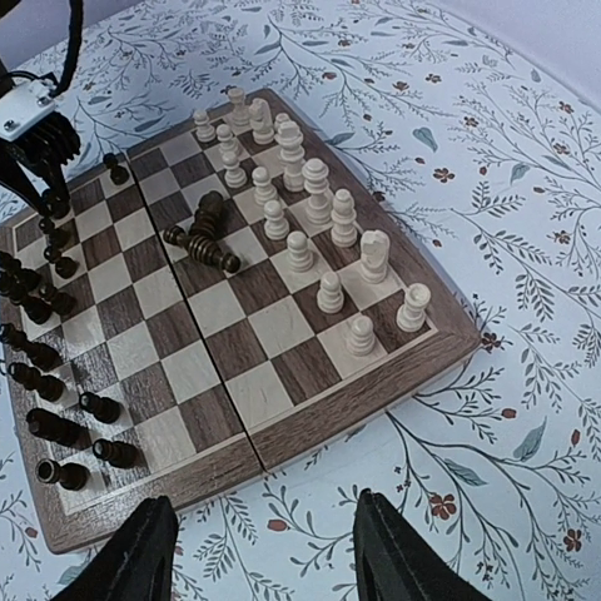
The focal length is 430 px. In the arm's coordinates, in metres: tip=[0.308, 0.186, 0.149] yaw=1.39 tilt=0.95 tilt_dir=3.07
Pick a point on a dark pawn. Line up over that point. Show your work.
Dark pawn: at (105, 410)
Where the gripper would land: (302, 512)
Offset right in the image ~ -0.107 m
Offset up in the image ~ 0.057 m
Image right, in the arm's axes = (cos(yaw), sin(yaw)) = (cos(1.39), sin(1.39)) = (0.180, 0.984)
Image up, in the arm's axes = (-sin(yaw), cos(yaw)) = (-0.984, 0.180)
Move = offset right * image right + offset up * image up = -0.107 * (0.180, 0.984) + 0.057 * (-0.984, 0.180) = (-0.075, -0.095) m
Target = tip + move = (0.308, 0.186) + (-0.075, -0.095) = (0.233, 0.091) m
Distance to move = sqrt((-0.075)**2 + (-0.095)**2) = 0.121 m
Already lined up (within 0.02 m)? 0.121 >= 0.02, so no
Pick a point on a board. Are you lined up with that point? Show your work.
Board: at (233, 376)
Where the gripper would land: (302, 512)
Offset right in the image ~ -0.033 m
Offset up in the image ~ 0.077 m
Image right, in the arm's axes = (cos(yaw), sin(yaw)) = (cos(1.39), sin(1.39)) = (0.180, 0.984)
Image up, in the arm's axes = (-sin(yaw), cos(yaw)) = (-0.984, 0.180)
Move = offset right * image right + offset up * image up = -0.033 * (0.180, 0.984) + 0.077 * (-0.984, 0.180) = (-0.082, -0.019) m
Target = tip + move = (0.308, 0.186) + (-0.082, -0.019) = (0.226, 0.167) m
Distance to move = sqrt((-0.082)**2 + (-0.019)**2) = 0.084 m
Lined up (within 0.02 m)? 0.084 >= 0.02, so no
